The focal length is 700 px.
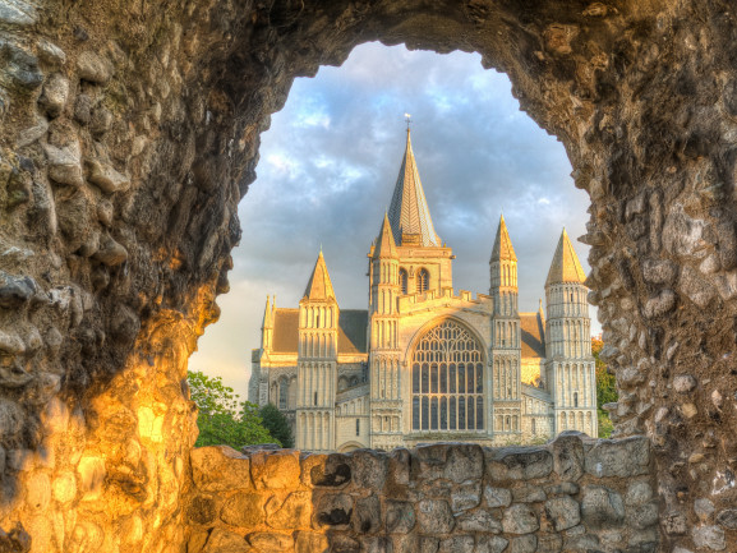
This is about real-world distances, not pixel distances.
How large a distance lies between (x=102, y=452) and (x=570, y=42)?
10.1 feet

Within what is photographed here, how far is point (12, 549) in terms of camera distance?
210 cm

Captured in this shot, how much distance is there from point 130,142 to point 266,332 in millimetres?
53165

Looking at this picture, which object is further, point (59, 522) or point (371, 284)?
point (371, 284)

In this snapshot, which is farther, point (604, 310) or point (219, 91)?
point (604, 310)

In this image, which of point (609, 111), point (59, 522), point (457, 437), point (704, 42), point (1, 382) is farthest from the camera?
point (457, 437)

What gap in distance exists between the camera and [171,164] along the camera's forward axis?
3.12 metres

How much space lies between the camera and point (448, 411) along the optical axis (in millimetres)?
43746

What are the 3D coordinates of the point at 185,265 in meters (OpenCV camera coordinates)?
(-0.93, -0.06, 3.56)

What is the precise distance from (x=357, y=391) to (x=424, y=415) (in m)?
4.69

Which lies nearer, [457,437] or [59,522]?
[59,522]

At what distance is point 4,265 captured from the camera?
2068 millimetres

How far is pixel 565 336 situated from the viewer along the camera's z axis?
4583 centimetres

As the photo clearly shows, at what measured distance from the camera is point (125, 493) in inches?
118

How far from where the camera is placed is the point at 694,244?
3143mm

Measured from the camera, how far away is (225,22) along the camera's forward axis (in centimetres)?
311

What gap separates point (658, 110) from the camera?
3371mm

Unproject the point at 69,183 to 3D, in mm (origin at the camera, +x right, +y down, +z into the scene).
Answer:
(-993, -310, 2336)

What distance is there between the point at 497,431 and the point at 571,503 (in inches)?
1581

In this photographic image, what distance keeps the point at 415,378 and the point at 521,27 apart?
41.4m

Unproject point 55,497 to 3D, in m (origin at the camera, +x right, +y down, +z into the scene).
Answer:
(-1.08, 0.76, 2.43)

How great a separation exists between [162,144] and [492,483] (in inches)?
95.5

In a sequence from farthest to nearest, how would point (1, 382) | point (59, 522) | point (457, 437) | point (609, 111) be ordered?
point (457, 437) → point (609, 111) → point (59, 522) → point (1, 382)
